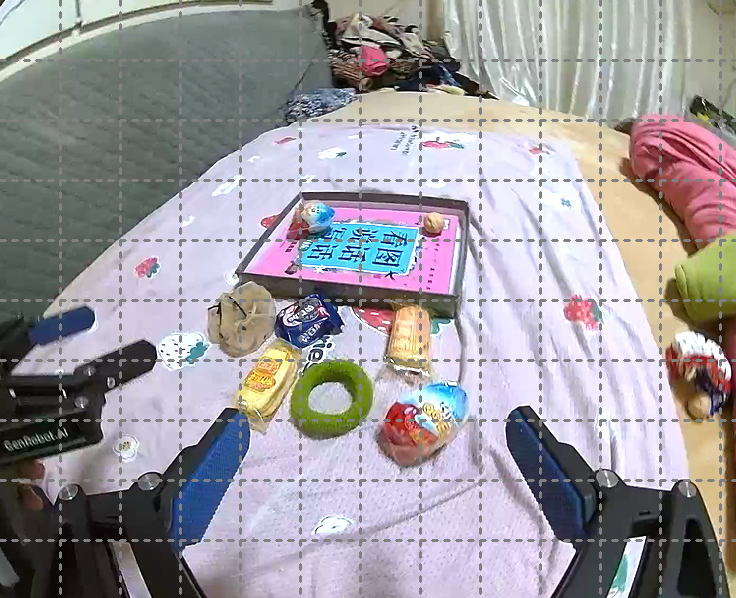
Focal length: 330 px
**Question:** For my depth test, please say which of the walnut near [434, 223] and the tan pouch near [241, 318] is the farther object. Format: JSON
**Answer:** {"value": "walnut"}

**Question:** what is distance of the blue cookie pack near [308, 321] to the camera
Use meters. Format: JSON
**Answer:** {"value_m": 0.366}

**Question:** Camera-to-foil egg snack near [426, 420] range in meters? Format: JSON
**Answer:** {"value_m": 0.233}

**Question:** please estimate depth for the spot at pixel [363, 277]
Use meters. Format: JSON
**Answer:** {"value_m": 0.442}

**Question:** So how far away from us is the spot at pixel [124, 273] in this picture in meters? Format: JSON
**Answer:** {"value_m": 0.501}

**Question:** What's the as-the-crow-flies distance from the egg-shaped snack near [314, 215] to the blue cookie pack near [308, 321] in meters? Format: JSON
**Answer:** {"value_m": 0.207}

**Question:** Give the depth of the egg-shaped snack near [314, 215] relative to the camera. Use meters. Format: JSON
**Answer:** {"value_m": 0.501}

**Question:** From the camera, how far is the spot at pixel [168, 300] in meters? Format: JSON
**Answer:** {"value_m": 0.444}

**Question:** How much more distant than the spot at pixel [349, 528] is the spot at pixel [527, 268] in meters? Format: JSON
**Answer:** {"value_m": 0.207}

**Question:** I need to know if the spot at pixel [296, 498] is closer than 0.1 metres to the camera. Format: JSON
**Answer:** {"value": false}

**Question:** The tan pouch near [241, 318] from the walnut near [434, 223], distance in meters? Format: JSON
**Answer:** {"value_m": 0.306}

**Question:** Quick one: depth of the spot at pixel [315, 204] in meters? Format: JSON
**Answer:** {"value_m": 0.507}

